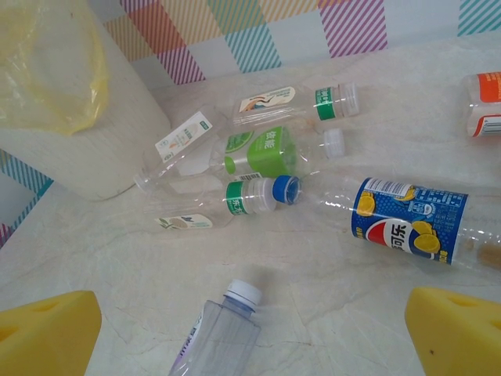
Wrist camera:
Vertically, in the tool's frame, how far is it from the tool tip's line to the white-capped bottle at pixel <220, 342>? A rough figure will do. Reply in plain English. Measured in the wrist cam image, the white-capped bottle at pixel <220, 342>'s vertical distance from the end effector's aim line is 15 cm down.
Forward distance along the tool axis, fingertips to the white cap at pixel <244, 293>? A rough figure will do. Reply in plain English. The forward distance from the fingertips along the gripper's axis to the white cap at pixel <244, 293> is 14 cm.
How far must the end effector move forward until its tips are level with the white-capped bottle at pixel <220, 342>? A rough figure will do. Reply in plain English. Measured along the approach axis, the fingertips are short of the white-capped bottle at pixel <220, 342> by 10 cm.
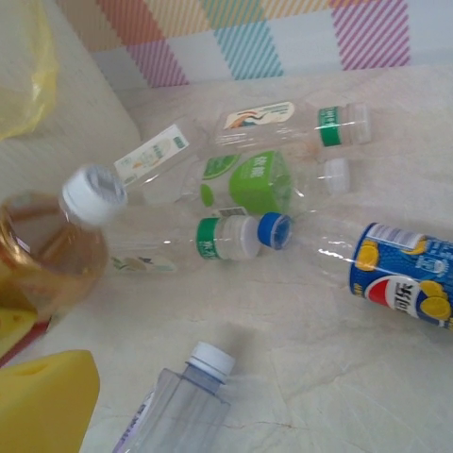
Forward distance along the tool axis, fingertips to the white cap at pixel <93, 193>? A rough figure will do. Reply in plain English. The forward distance from the fingertips along the gripper's axis to the white cap at pixel <93, 193> is 12 cm.
